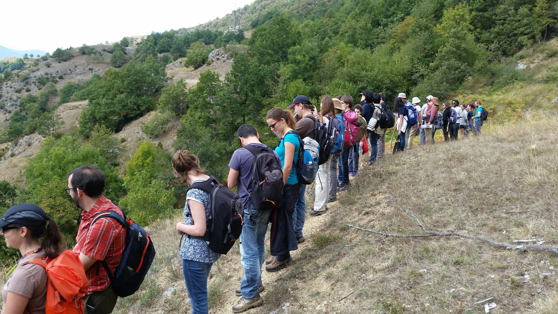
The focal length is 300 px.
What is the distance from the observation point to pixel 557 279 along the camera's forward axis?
2.39 metres

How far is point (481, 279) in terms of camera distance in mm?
2611

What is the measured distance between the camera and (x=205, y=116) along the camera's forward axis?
40594 mm

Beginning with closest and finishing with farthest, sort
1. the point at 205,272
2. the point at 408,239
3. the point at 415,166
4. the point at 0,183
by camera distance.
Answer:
the point at 205,272
the point at 408,239
the point at 415,166
the point at 0,183

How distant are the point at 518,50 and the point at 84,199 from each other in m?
42.8

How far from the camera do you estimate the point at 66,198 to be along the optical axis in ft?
80.6

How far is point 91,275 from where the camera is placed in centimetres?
226

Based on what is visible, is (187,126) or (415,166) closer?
(415,166)

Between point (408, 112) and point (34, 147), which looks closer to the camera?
point (408, 112)

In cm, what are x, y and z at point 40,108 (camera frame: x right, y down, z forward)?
(-6288, -1282, 7888)

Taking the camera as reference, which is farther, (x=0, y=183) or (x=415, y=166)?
(x=0, y=183)

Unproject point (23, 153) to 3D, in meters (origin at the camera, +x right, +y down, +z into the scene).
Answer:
(-46.84, -0.66, 54.75)

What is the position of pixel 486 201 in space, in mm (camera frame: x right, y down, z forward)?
(2761, 596, 3984)

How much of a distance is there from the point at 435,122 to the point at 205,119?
34.5m

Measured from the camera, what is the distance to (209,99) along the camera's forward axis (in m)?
44.1

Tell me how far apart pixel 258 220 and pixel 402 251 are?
5.38 ft

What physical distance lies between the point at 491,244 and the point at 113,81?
68257 mm

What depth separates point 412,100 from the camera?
28.6 feet

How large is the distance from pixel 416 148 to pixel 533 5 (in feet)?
130

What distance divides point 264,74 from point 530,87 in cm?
2784

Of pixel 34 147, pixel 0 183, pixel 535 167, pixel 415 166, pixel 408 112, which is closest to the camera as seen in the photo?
pixel 535 167

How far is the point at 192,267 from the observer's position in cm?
271

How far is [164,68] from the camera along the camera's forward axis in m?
68.8
